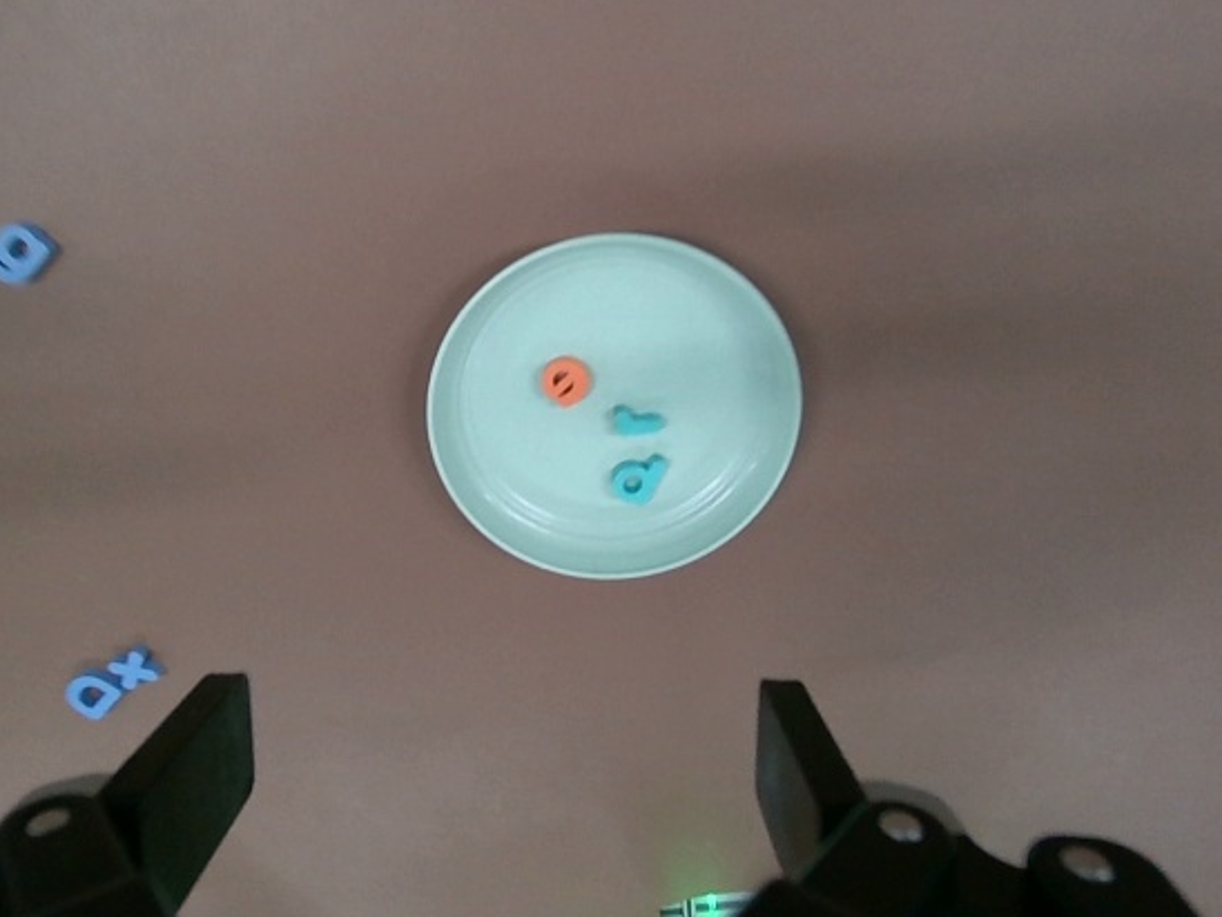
Edge to edge, the plate at (520, 483) spans eight inches.
The estimated depth of the plate at (520, 483) from the camera is nineteen inches.
